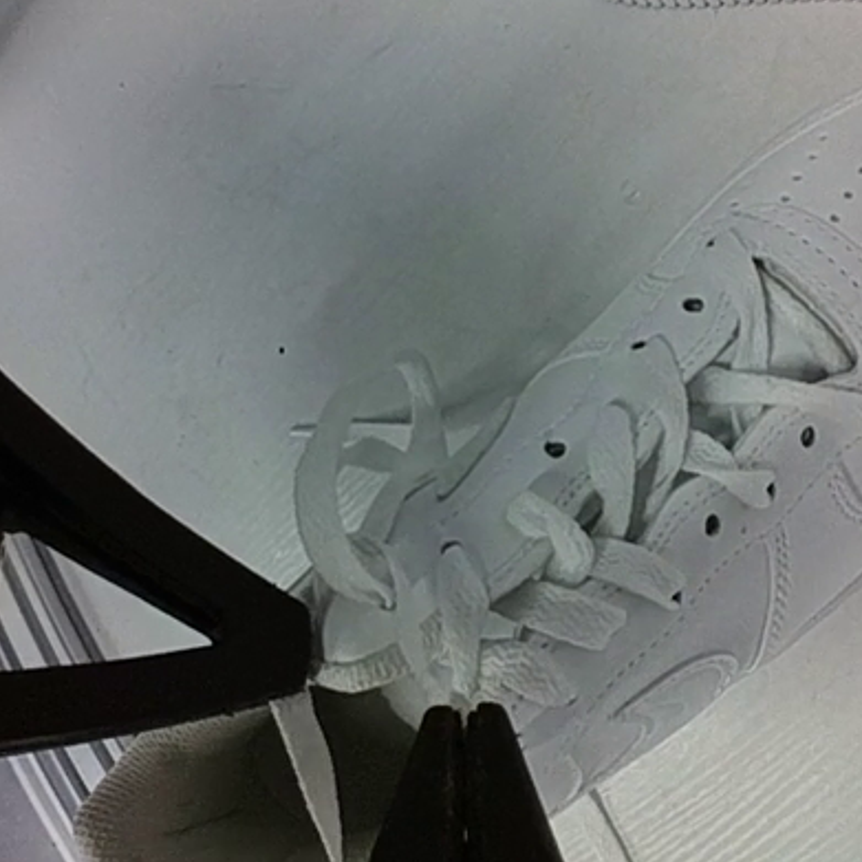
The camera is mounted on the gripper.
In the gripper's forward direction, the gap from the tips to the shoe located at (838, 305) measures 6.1 centimetres.
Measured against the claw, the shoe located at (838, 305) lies right.
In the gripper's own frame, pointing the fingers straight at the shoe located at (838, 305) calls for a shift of 6.8 centimetres to the right and 3.6 centimetres up.
